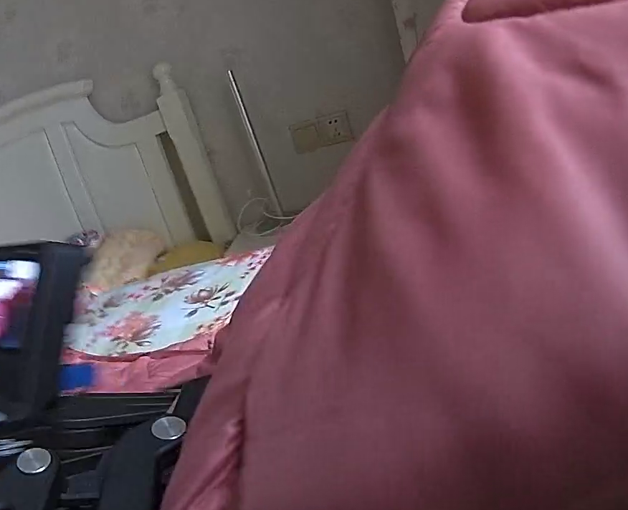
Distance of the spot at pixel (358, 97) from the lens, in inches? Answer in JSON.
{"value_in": 49}
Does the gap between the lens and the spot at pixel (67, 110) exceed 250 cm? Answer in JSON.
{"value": false}
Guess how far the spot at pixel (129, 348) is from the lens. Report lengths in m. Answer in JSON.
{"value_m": 0.51}
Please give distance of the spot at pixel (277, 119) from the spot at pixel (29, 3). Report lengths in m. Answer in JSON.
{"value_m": 1.03}
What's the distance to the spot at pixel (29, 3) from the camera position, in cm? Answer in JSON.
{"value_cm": 114}
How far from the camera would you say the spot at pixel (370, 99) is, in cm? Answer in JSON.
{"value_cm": 124}
